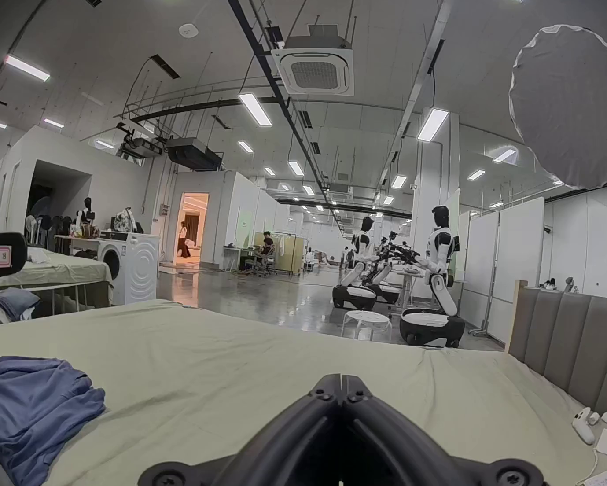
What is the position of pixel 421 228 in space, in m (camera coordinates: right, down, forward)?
(2.974, -0.418, 5.897)

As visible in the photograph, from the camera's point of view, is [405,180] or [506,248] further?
[405,180]

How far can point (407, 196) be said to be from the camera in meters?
8.521

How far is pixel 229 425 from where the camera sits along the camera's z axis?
1.293ft

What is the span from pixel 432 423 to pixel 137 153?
899.2cm

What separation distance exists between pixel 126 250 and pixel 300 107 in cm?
665.1

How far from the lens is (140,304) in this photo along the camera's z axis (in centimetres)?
114.0

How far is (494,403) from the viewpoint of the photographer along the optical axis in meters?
0.461

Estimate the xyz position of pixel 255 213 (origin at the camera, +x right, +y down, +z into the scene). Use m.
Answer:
(-1.731, -1.073, 9.037)

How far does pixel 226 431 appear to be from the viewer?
37.3 cm

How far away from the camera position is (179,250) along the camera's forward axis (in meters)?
8.092

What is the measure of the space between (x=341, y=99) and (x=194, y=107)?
395.0 cm

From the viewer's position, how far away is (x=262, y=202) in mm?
9007

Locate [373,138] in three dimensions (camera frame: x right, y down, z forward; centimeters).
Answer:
(224.5, -357.9, 782.0)

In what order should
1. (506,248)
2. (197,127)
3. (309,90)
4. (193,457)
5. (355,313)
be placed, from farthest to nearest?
(197,127)
(309,90)
(506,248)
(355,313)
(193,457)

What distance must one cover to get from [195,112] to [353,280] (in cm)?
772.4

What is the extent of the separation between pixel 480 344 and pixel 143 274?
416.4cm

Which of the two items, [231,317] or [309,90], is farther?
[309,90]

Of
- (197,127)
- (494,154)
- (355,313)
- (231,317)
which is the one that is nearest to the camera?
(231,317)

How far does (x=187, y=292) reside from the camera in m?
3.987

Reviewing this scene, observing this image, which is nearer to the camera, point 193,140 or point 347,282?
point 347,282

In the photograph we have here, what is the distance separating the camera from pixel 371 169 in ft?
30.970

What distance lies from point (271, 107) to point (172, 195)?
14.215 feet
